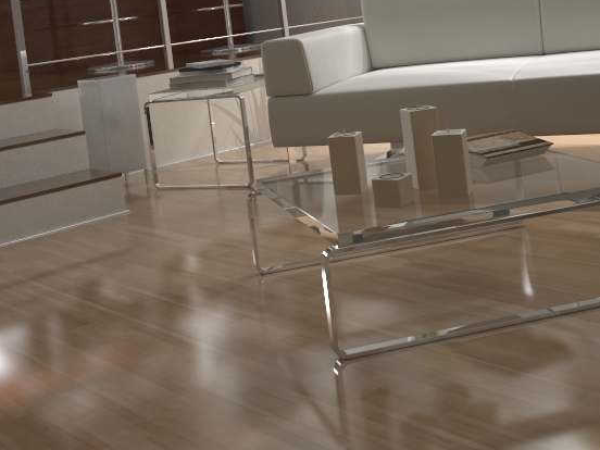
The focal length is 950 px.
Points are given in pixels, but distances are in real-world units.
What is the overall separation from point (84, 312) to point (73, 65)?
3418 mm

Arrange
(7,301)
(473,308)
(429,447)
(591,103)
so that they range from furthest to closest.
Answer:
1. (591,103)
2. (7,301)
3. (473,308)
4. (429,447)

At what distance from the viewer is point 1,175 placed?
3.52 m

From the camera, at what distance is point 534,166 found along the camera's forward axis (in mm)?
2330

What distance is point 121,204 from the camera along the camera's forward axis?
11.8ft

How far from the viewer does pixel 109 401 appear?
1.90 meters

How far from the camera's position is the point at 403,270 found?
2513mm

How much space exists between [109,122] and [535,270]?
217cm

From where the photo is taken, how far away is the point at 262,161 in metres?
4.35

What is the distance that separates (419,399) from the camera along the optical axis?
1767mm

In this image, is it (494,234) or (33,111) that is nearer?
(494,234)

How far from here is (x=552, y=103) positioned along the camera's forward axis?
3036mm

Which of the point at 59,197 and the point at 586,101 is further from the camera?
the point at 59,197

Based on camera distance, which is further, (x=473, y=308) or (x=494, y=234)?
(x=494, y=234)

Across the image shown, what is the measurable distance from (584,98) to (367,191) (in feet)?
3.52

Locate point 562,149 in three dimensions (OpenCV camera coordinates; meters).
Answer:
(1.03, -0.30, 3.84)

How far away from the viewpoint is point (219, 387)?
1908 millimetres

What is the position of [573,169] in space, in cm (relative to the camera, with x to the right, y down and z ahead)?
(63, -13, 226)

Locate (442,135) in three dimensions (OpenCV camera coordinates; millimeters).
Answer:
(309, -194, 2083)

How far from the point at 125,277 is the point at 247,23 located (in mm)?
4037

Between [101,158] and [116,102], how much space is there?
0.25 m

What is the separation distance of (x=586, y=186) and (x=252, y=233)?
2.93 feet

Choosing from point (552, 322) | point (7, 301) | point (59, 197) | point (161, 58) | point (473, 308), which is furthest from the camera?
point (161, 58)
